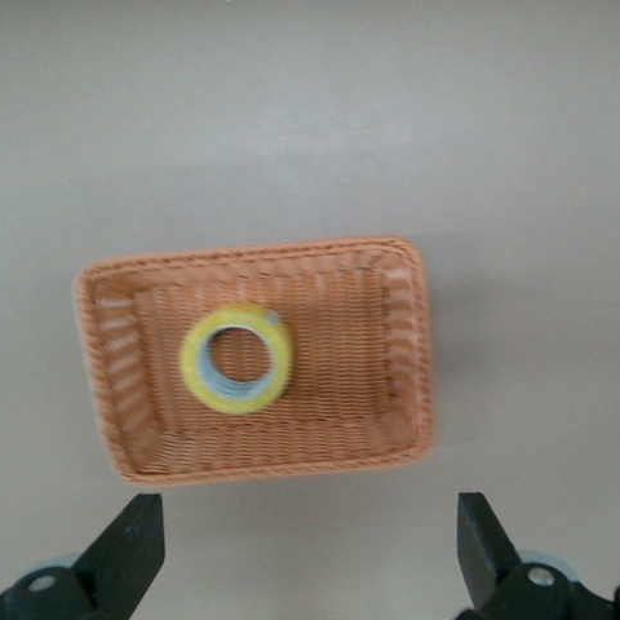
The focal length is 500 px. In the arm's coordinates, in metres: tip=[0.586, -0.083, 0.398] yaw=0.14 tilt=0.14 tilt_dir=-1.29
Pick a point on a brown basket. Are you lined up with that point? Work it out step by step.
Brown basket: pixel (355, 410)
Spot straight below the gripper: (326, 292)
Error right in the picture ≈ 0.029 m
Error up in the picture ≈ -0.135 m
Picture right, in the arm's axes = (cos(yaw), sin(yaw)) = (cos(0.14), sin(0.14)) = (0.990, 0.140)
Picture up, in the arm's axes = (-sin(yaw), cos(yaw)) = (-0.140, 0.990)
Move = error right × picture right + error up × picture up = 0.029 × (0.990, 0.140) + (-0.135) × (-0.140, 0.990) = (0.048, -0.130) m
Target = tip + move = (0.586, -0.083) + (0.048, -0.130) = (0.634, -0.213) m
Distance to move = √(0.048² + (-0.130)²) = 0.139 m
Lined up (within 0.02 m)? 0.139 ≥ 0.02, so no
